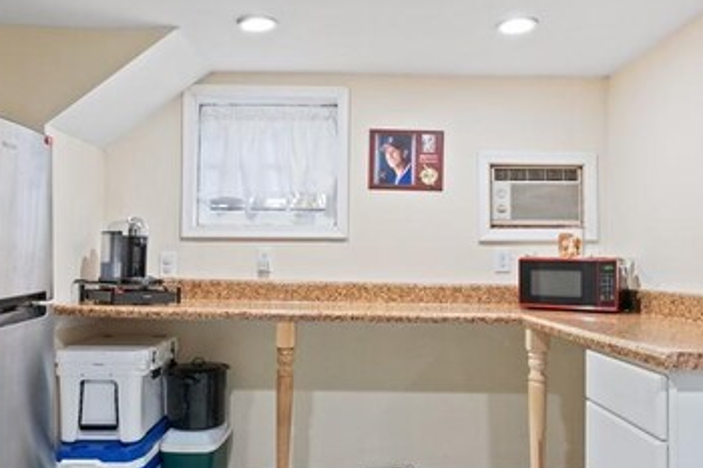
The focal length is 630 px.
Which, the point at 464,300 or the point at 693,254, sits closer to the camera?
the point at 693,254

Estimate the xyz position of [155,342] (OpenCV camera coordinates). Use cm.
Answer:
(-85, 47, 271)

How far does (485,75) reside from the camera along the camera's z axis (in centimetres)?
307

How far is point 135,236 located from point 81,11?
936 mm

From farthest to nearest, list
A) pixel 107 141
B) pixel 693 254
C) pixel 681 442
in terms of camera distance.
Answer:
1. pixel 107 141
2. pixel 693 254
3. pixel 681 442

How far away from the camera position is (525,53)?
2726mm

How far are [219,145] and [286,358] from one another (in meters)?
1.20

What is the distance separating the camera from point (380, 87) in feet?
10.1

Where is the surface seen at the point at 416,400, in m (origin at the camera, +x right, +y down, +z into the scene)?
(0.32, 0.82, 3.06)

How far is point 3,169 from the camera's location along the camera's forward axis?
1.67m

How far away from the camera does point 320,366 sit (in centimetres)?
307

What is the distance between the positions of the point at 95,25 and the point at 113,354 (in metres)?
1.29

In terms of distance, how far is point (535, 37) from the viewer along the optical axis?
2522 mm

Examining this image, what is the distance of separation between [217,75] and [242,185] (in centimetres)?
55

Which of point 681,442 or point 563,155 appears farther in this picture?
point 563,155

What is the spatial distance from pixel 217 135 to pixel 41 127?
0.83 metres

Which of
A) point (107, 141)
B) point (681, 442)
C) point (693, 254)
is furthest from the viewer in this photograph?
point (107, 141)

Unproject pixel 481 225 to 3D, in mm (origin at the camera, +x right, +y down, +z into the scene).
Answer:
(636, -38, 3061)

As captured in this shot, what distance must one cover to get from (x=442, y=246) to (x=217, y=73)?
1.38m

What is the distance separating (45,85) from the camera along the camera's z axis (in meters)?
2.50

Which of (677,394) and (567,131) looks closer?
(677,394)

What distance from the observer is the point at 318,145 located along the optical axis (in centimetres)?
309

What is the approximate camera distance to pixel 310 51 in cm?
274
